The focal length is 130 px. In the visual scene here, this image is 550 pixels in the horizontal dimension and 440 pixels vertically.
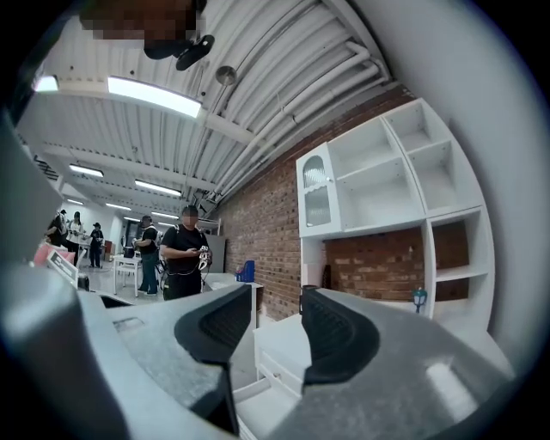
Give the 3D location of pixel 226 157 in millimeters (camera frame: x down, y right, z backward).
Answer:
(-1200, -959, -2252)

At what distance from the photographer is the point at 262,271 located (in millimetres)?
1637

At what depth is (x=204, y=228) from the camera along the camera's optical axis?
115.55 inches

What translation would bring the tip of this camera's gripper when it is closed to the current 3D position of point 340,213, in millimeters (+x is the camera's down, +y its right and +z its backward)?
(-90, 364, -568)

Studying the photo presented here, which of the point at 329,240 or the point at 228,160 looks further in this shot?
the point at 228,160

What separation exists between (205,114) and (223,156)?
3.265 feet

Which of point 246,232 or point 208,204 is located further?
point 208,204

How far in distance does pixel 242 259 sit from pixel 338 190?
185.1 cm

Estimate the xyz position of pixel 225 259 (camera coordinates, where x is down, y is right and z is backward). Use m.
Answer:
(0.856, -1.116, -2.668)

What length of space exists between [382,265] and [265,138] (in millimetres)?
1989

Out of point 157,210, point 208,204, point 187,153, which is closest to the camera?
point 187,153

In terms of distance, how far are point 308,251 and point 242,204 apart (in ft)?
6.093

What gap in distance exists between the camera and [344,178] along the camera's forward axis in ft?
2.321

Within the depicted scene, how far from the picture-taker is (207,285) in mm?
1689

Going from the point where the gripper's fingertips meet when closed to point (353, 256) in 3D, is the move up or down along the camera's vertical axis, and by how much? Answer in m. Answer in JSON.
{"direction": "down", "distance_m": 0.214}

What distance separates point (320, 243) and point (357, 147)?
80.3cm

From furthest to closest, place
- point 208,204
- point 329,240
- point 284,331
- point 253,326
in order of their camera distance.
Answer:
point 208,204
point 253,326
point 329,240
point 284,331

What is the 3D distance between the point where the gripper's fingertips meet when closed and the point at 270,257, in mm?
1518

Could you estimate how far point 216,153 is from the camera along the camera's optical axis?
2130mm

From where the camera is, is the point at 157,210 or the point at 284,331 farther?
the point at 157,210

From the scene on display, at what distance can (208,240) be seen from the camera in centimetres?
240.1

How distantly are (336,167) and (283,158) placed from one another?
110.9cm

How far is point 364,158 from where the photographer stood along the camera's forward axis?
807 mm

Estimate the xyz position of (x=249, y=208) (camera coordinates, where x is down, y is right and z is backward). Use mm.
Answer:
(-203, -462, -2196)

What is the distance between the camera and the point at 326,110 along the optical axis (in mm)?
1053

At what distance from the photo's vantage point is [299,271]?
3.946 ft

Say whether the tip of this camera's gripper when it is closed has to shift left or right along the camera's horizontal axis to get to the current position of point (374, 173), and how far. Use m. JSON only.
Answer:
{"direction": "right", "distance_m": 0.568}
